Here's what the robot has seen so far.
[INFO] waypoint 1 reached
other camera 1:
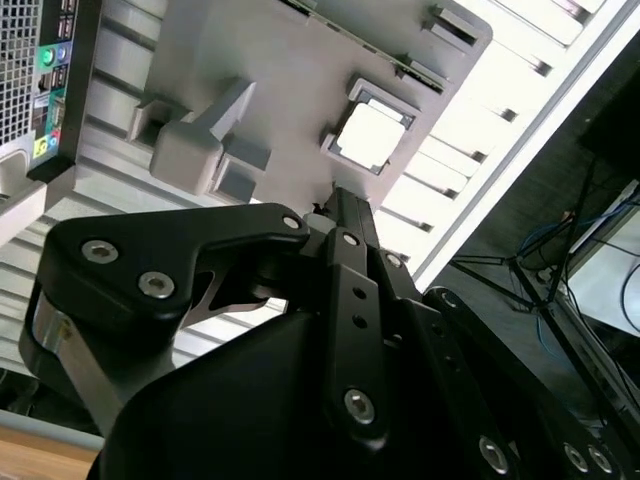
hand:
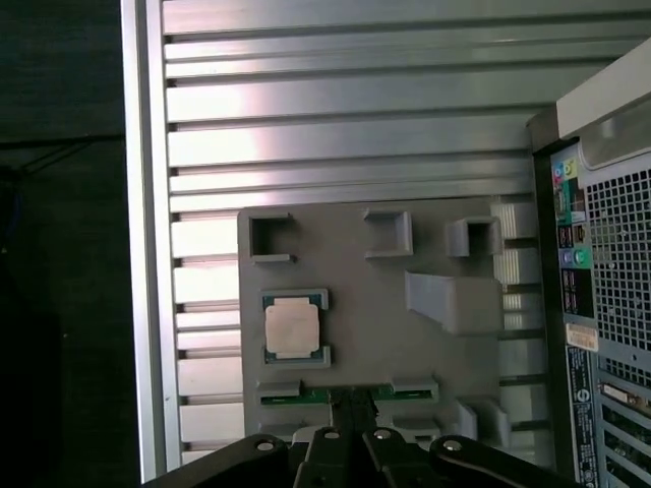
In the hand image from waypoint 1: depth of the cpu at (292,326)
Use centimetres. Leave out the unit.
32.8
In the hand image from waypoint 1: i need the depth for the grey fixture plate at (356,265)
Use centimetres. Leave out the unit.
34.5
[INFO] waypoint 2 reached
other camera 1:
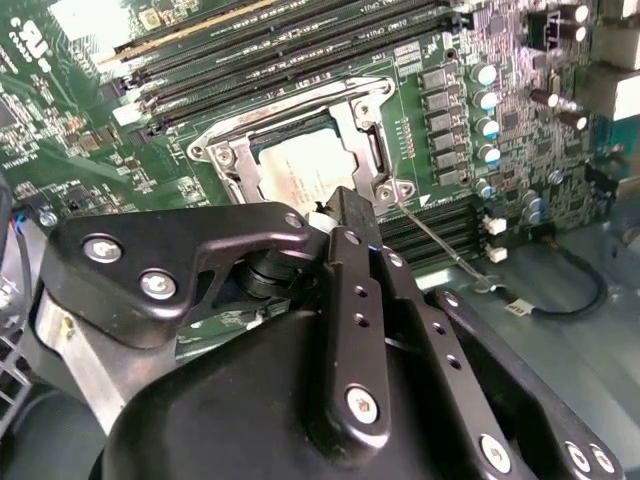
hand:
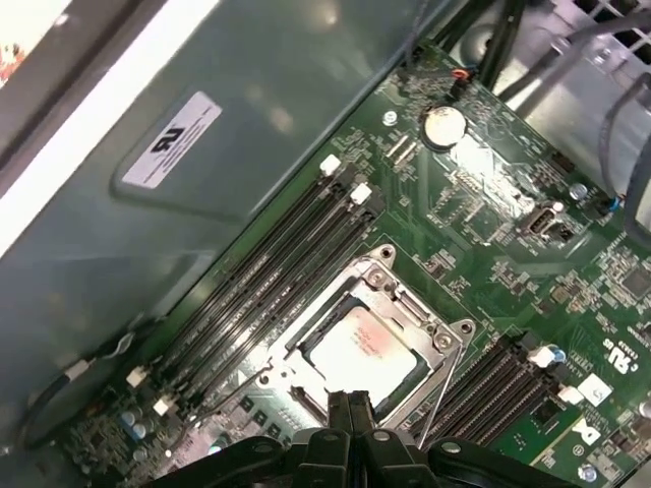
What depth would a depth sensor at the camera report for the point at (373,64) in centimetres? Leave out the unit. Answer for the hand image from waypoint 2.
18.7
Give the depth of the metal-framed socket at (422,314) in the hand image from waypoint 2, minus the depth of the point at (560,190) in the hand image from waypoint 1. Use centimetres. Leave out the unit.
-12.0
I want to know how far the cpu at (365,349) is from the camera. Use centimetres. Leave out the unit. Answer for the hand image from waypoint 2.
20.3
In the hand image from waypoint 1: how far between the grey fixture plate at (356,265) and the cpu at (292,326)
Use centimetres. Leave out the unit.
7.4
